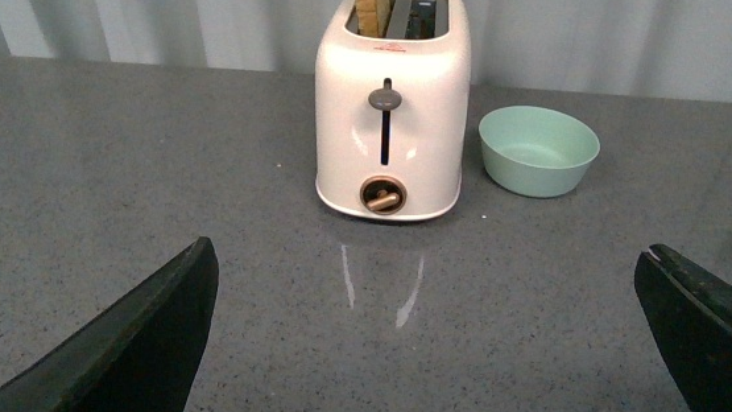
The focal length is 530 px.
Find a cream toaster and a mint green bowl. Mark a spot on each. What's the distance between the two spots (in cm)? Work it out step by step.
Cream toaster: pixel (392, 94), depth ≈ 38.3 cm
Mint green bowl: pixel (538, 151), depth ≈ 58.5 cm
Offset across the image ≈ 17.4 cm
Depth offset = 58.5 − 38.3 = 20.2 cm
Straight-line distance = √(offset across the image² + depth offset²) = √(17.4² + 20.2²) = 26.7 cm
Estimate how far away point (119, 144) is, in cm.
59.1
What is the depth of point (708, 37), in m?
0.68
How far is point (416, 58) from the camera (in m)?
0.40
